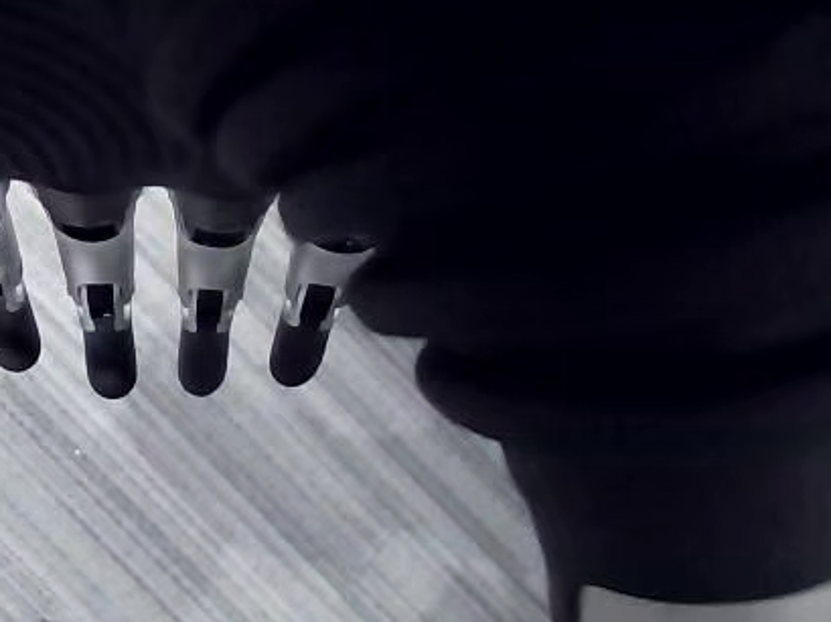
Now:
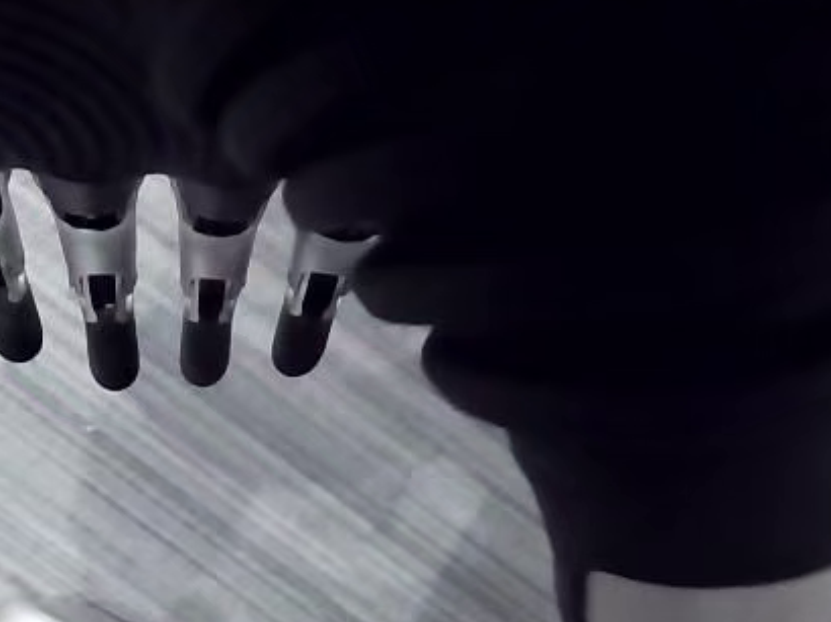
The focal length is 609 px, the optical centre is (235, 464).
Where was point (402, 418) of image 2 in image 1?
[384, 491]
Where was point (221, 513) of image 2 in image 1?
[193, 556]
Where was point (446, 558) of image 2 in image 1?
out of view
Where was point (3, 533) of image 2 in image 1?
out of view
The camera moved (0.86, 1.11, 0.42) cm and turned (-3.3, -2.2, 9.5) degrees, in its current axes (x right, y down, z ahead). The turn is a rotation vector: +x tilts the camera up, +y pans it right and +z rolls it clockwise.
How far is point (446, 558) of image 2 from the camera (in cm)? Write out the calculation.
Match in image 1: out of view, so can't triangulate
Depth by eye ≈ 64.8 cm
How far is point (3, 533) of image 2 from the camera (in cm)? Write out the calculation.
Match in image 1: out of view, so can't triangulate
Depth by eye ≈ 57.6 cm
